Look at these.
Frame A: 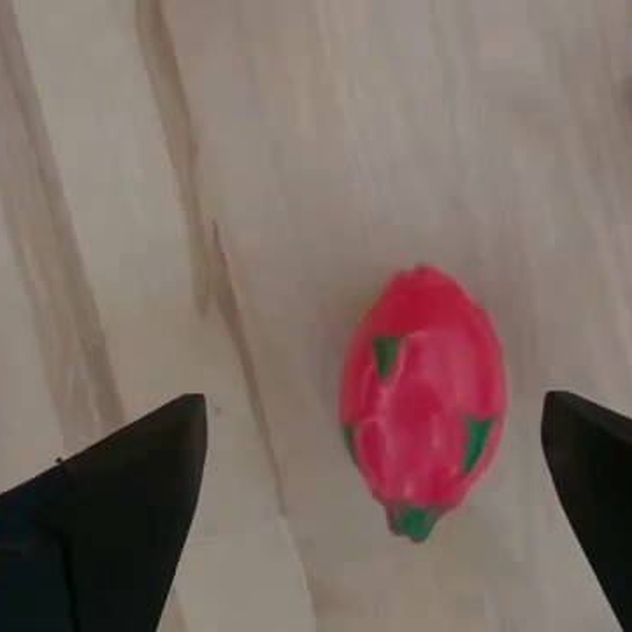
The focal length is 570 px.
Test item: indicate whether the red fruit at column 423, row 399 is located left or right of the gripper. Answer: right
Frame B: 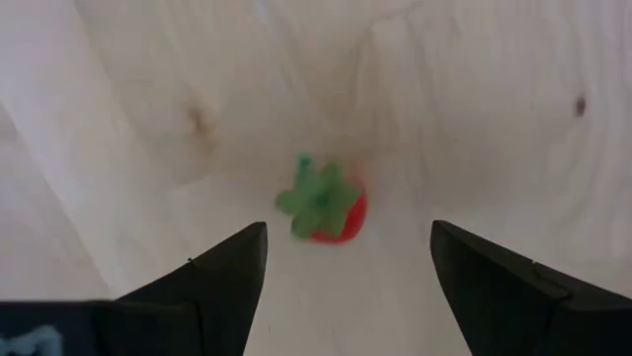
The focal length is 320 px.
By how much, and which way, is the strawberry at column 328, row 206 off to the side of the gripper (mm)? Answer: left by 6
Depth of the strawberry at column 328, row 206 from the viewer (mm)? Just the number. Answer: 122
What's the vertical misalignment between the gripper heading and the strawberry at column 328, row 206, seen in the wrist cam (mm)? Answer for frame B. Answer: up by 3
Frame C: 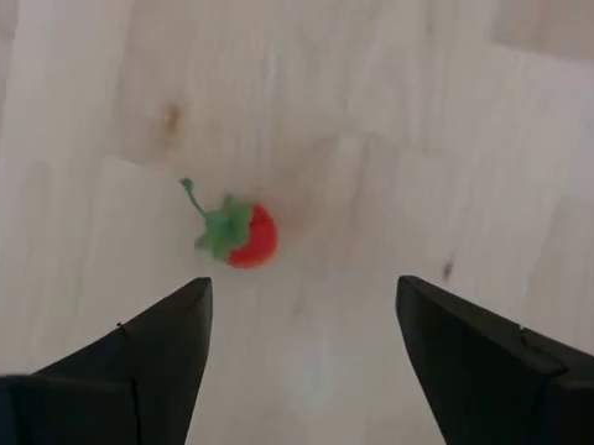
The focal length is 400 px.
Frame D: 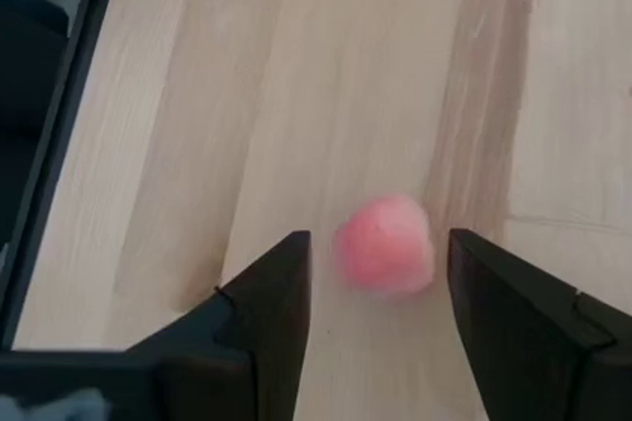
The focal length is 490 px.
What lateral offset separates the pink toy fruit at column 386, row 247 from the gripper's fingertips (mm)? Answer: right by 5
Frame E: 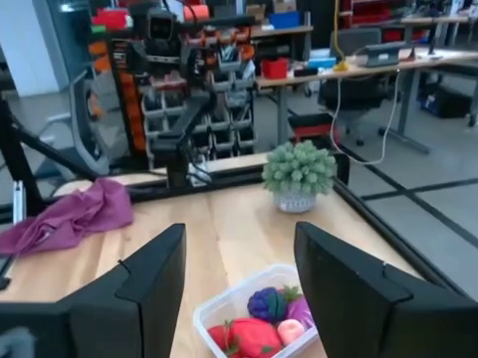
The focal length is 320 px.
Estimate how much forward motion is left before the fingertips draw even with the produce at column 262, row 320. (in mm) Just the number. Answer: 234
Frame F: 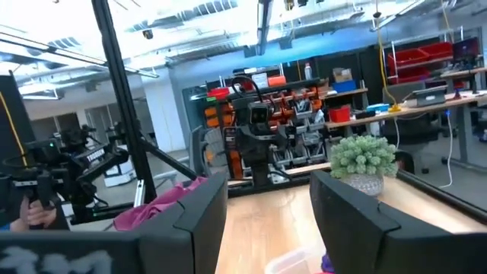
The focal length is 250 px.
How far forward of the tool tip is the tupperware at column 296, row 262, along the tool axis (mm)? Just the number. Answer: 170
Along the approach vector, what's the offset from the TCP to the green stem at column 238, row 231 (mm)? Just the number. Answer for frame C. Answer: 60
